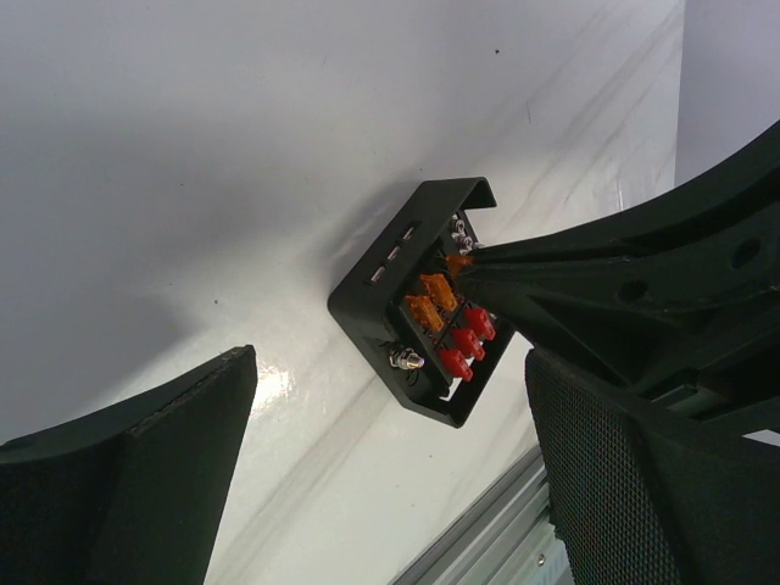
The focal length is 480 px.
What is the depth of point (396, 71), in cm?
21.0
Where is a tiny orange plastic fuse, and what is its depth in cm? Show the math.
Location: (436, 285)
Edge pixels: (431, 275), (450, 310)
Size in the image = √((450 − 431)² + (310 − 275)²) = 40 px
Physical size ≈ 1.7 cm
Depth = focal length × physical size / size in the image = 480 × 1.7 / 40 = 20.4 cm
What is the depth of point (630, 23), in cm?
40.2
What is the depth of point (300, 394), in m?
0.194
